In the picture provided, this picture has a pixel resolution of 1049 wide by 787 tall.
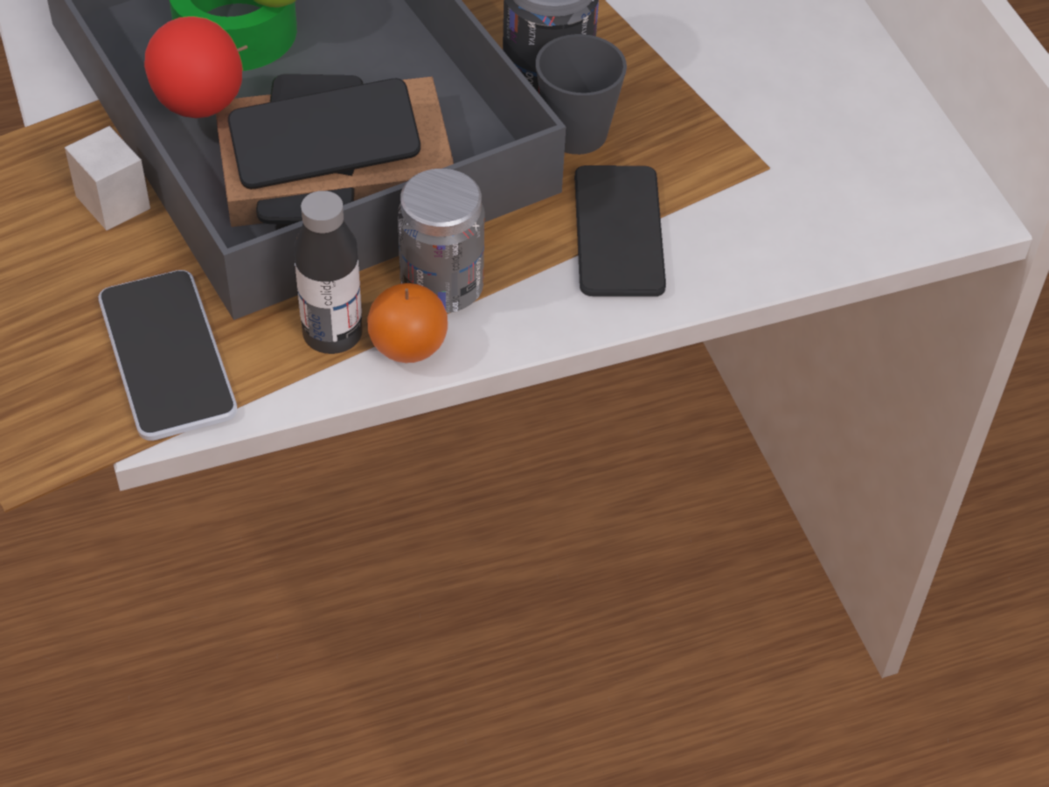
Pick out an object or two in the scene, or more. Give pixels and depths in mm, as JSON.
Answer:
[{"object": "jar", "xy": [442, 236], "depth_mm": 1381}, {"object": "cup", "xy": [581, 74], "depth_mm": 1570}]

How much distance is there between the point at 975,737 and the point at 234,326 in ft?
3.42

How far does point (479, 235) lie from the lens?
140.0 centimetres

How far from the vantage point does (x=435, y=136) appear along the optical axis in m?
1.53

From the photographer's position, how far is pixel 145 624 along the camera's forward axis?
6.879 ft

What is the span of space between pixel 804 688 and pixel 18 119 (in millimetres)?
1377

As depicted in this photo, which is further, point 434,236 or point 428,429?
point 428,429

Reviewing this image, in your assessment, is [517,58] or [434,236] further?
[517,58]

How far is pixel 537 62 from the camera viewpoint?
1522 millimetres

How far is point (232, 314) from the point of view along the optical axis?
1437 mm

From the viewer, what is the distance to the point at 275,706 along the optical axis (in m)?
2.04

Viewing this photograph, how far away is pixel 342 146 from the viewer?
148.9 cm

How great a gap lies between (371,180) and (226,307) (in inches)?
6.32

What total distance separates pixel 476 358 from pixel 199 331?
0.710ft

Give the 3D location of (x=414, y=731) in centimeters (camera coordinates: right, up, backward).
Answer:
(-12.1, -37.4, -202.2)

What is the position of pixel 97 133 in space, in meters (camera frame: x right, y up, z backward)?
(-0.347, 0.211, -1.485)

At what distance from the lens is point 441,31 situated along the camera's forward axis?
5.347ft

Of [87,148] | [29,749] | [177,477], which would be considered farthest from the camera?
[177,477]
